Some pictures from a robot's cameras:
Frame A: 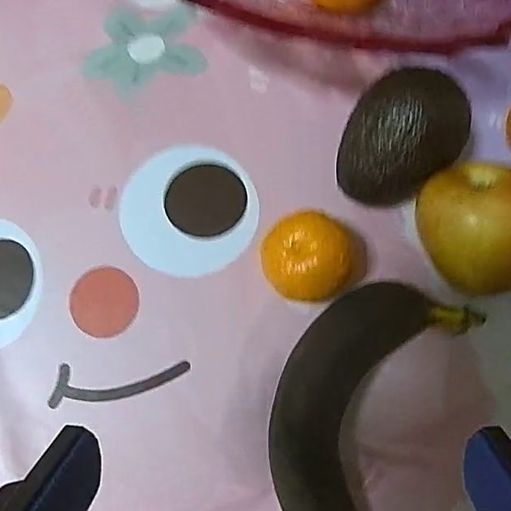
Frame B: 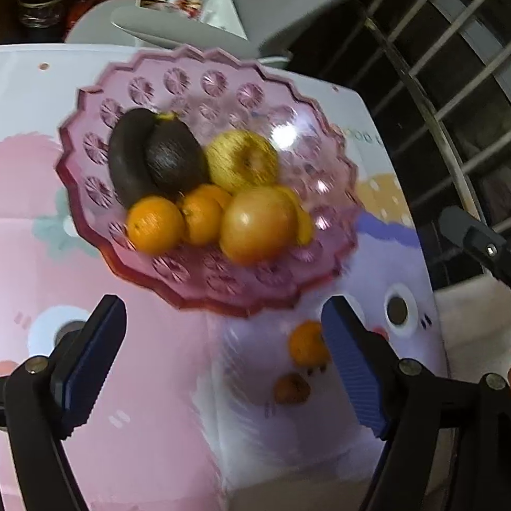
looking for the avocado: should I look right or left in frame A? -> Right.
